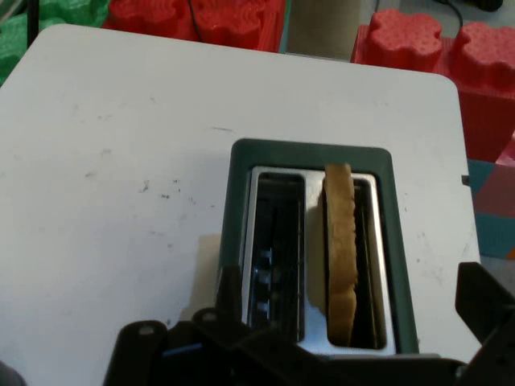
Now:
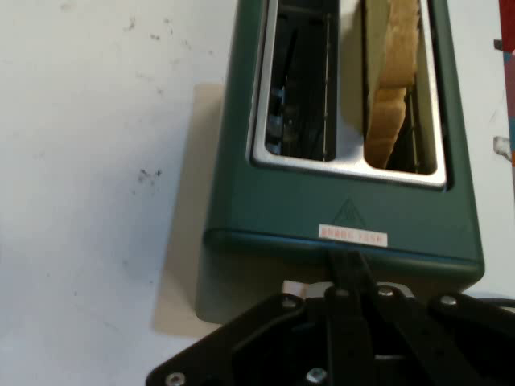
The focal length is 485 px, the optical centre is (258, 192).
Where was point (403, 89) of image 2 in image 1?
[352, 284]
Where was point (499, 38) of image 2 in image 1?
[466, 173]
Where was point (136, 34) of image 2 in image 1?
[149, 194]
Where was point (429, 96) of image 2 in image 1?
[379, 277]
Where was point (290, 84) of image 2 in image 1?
[276, 246]
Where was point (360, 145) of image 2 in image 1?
[324, 327]
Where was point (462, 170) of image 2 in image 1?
[408, 344]
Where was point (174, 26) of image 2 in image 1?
[181, 184]
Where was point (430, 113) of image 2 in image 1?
[381, 292]
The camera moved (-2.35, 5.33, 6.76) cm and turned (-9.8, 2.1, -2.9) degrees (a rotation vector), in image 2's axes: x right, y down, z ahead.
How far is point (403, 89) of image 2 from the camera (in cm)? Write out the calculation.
Same point in image 1: (352, 284)
Lens distortion: small
With the camera's turn undone = (352, 284) rotated by (9.8, -2.1, 2.9) degrees = (330, 204)
Shift in y = 204 - 89 = 115 px
Pixels from centre = 204 - 192 = 12 px
Depth = (focal length * move down - pixels from centre * move ahead) / shift = (485 * 5.33 - 12 * 6.76) / 115 = (2585.05 - 81.12) / 115 = 2503.93 / 115 = 21.8 cm
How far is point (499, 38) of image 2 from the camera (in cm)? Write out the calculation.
Same point in image 1: (466, 173)
Lens distortion: small
With the camera's turn undone = (466, 173) rotated by (9.8, -2.1, 2.9) degrees = (452, 100)
Shift in y = 100 - 38 = 62 px
Pixels from centre = 100 - 192 = -92 px
Depth = (focal length * move down - pixels from centre * move ahead) / shift = (485 * 5.33 - (-92) * 6.76) / 62 = (2585.05 - (-621.92)) / 62 = 3206.97 / 62 = 51.7 cm
